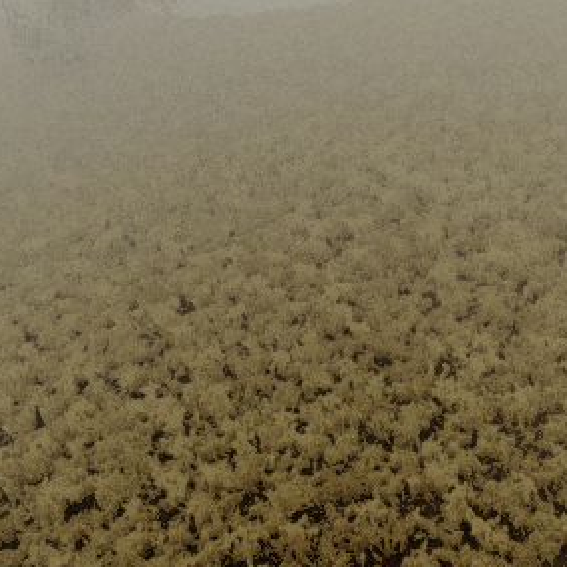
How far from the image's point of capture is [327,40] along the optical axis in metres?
30.8

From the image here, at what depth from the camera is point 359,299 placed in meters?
14.4

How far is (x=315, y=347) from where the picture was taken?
13.0m

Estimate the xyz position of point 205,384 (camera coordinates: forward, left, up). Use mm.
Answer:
(12722, 1556, -2022)

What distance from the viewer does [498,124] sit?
20596mm

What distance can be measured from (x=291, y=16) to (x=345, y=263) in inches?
983

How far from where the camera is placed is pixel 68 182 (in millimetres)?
21757

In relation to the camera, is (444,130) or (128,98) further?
(128,98)

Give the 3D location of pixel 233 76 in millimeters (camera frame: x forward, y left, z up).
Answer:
(29505, 2316, 9629)

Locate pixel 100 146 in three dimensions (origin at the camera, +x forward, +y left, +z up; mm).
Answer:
(24711, 7147, 5374)

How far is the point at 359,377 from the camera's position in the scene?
39.5ft

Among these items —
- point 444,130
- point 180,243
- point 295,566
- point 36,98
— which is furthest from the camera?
point 36,98

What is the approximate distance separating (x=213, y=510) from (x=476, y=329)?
6.30m

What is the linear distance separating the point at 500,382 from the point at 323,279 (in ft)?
15.7

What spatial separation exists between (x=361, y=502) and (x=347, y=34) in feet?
90.6

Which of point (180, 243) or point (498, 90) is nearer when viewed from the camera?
point (180, 243)

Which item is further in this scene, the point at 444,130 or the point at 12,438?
the point at 444,130

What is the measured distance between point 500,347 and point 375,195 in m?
7.28

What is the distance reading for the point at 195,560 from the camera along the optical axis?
9.68 metres

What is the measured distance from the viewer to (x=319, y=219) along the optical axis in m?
17.5

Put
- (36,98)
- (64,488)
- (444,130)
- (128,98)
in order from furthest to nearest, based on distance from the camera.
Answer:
(36,98) > (128,98) > (444,130) > (64,488)

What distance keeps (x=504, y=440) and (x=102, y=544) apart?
22.4ft
